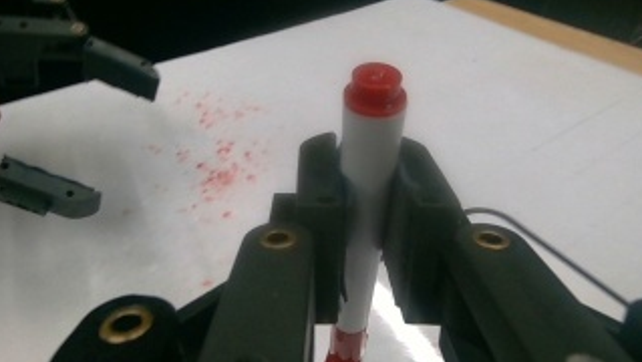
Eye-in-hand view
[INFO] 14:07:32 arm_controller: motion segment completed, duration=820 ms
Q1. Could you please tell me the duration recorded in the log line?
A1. The recorded duration is 820 ms.

Q2. Camera-to-surface at (574, 55) range? Roughly is fine. Write numbers in words.
A2. thirty-seven centimetres

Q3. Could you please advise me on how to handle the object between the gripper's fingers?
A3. Grip it gently around the barrel.

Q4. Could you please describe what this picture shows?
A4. A dark robotic gripper holds a white and red marker upright over a white surface with red marks on it, while part of another gripper is visible at the left.

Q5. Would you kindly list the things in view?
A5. Marker, gripper fingers, white surface, red marks, cable.

Q6. The red-capped marker @ (367, 167) — depth? Roughly is fine. Write numbers in words.
A6. eight centimetres

